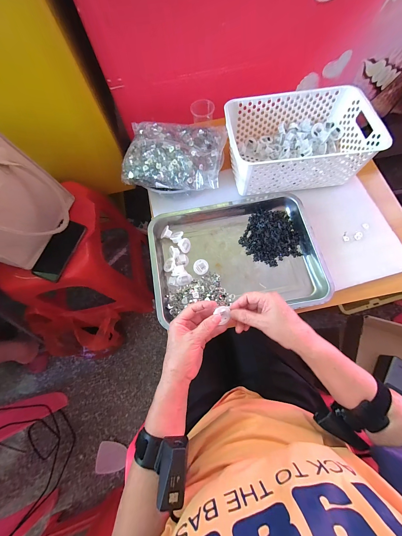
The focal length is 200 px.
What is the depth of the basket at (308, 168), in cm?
51.3
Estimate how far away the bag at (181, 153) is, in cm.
50.0
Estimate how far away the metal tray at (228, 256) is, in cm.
47.6
